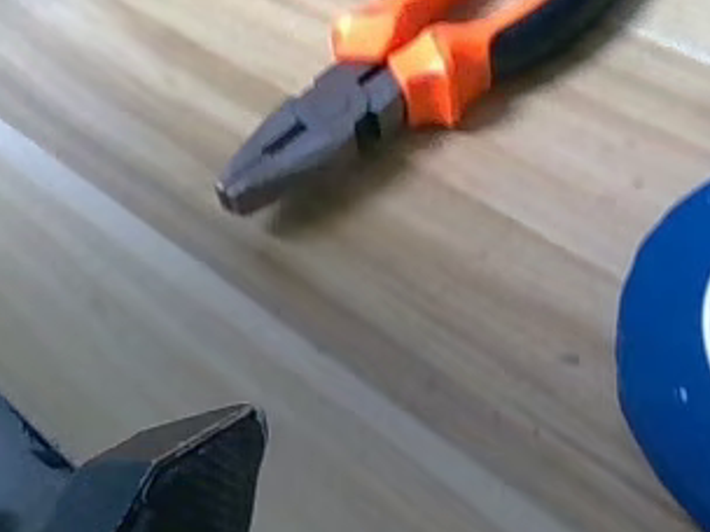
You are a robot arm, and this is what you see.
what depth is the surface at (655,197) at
about 8.9 in

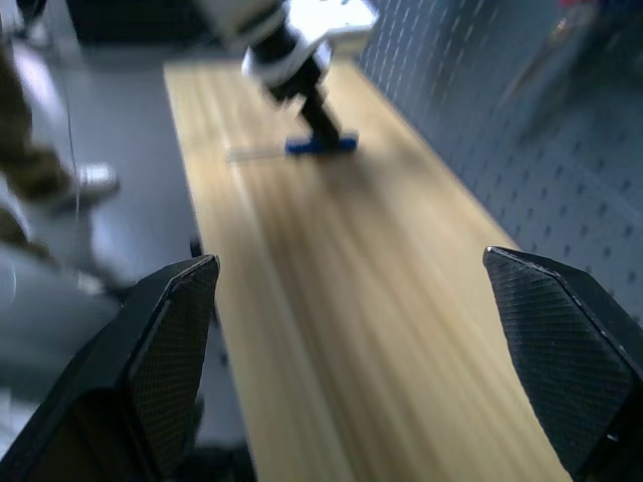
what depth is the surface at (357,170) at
about 17.5 in

